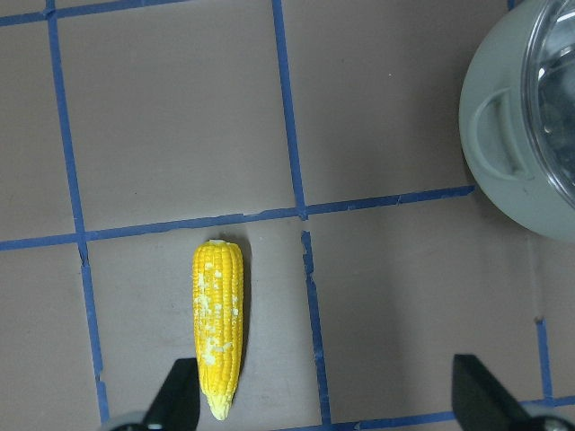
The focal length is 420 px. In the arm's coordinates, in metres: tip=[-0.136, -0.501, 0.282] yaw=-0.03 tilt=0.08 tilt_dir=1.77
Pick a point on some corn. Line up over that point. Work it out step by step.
Corn: at (218, 329)
Spot straight below the gripper: (306, 262)
Offset right in the picture ~ -0.086 m
Offset up in the picture ~ -0.057 m
Picture right, in the arm's axes = (cos(yaw), sin(yaw)) = (cos(-0.03), sin(-0.03)) = (1.000, -0.030)
Picture up, in the arm's axes = (-sin(yaw), cos(yaw)) = (0.030, 1.000)
Move = offset right * picture right + offset up * picture up = -0.086 * (1.000, -0.030) + (-0.057) * (0.030, 1.000) = (-0.088, -0.054) m
Goal = tip + move = (-0.136, -0.501) + (-0.088, -0.054) = (-0.224, -0.555) m
Length of the move = sqrt((-0.088)**2 + (-0.054)**2) = 0.103 m
Already lined up (within 0.02 m)? 0.103 >= 0.02, so no
